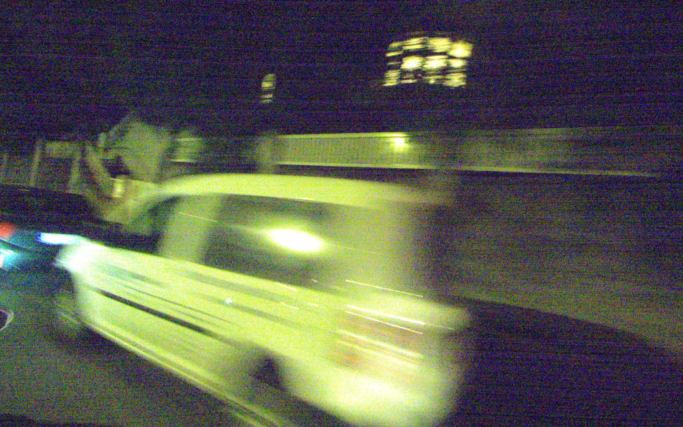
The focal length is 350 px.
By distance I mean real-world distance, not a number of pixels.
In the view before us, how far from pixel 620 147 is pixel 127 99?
10.7m

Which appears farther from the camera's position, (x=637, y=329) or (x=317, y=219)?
(x=637, y=329)

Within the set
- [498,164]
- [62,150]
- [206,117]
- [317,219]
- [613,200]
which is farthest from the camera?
[62,150]

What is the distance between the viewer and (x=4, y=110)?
502 inches

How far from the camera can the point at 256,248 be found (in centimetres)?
231

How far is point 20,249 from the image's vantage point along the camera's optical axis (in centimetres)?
473

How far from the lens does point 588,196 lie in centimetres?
471

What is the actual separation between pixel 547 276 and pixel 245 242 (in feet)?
14.2

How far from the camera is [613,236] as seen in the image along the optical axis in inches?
179

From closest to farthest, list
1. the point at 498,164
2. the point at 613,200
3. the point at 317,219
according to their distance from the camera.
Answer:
the point at 317,219 < the point at 613,200 < the point at 498,164

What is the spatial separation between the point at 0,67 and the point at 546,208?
17960 millimetres

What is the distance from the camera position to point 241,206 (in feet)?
8.26

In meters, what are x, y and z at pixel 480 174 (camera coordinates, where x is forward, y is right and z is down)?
(6.45, 2.52, -0.86)

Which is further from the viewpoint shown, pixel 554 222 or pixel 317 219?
pixel 554 222

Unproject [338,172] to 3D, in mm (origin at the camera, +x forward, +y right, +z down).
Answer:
(6909, -93, -965)

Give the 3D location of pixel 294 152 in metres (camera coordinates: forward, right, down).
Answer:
(7.62, -1.05, -1.48)

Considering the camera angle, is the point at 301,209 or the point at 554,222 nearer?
the point at 301,209

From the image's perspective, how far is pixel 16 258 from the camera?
469 centimetres

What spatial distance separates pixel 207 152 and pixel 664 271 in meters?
7.93

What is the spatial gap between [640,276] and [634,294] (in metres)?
0.24

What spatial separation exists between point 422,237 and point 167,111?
863 cm

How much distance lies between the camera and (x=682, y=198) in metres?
4.21

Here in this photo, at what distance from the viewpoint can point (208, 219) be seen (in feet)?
8.63
